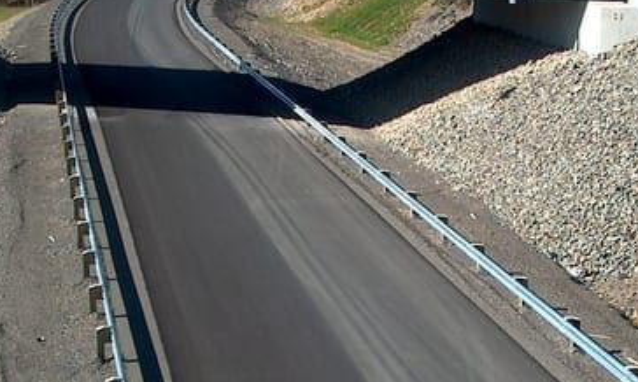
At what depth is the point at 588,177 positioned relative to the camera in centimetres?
2445

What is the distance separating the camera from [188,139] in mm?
30102

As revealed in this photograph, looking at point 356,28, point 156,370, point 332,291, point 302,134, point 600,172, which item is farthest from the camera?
point 356,28

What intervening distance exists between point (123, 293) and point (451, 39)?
18785 mm

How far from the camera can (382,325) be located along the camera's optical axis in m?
18.1

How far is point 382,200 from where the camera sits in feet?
80.2

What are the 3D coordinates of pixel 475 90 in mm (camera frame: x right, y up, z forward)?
(3478, 2237, 30947)

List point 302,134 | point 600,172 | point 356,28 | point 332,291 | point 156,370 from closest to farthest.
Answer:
point 156,370 < point 332,291 < point 600,172 < point 302,134 < point 356,28

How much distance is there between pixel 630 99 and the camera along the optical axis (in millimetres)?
26263

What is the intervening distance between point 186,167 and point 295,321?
9.72m

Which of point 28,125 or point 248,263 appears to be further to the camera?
point 28,125

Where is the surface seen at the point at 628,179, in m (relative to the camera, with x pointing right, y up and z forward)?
(5.26, 0.19, 23.84)

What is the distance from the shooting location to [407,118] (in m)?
31.6

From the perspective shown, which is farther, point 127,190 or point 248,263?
point 127,190

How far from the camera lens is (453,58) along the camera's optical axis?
3450cm

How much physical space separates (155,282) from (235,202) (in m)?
4.88

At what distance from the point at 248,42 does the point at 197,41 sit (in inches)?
67.0

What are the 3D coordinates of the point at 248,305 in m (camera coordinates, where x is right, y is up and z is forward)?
(-0.97, -1.57, 18.92)

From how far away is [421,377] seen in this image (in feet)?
53.6

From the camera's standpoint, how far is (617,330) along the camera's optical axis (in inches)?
714

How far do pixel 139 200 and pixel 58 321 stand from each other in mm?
6636

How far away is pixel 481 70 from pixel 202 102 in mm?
7072
